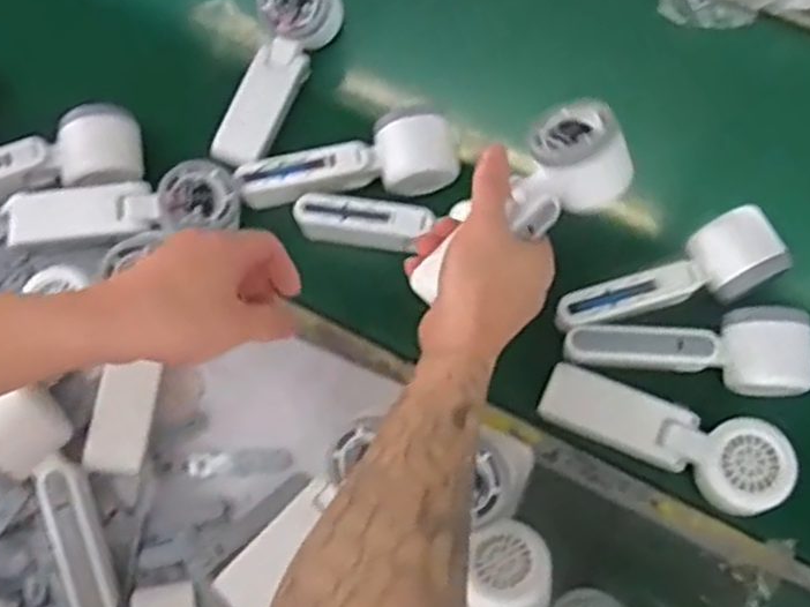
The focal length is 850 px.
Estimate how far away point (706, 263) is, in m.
0.588
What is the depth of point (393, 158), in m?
0.624
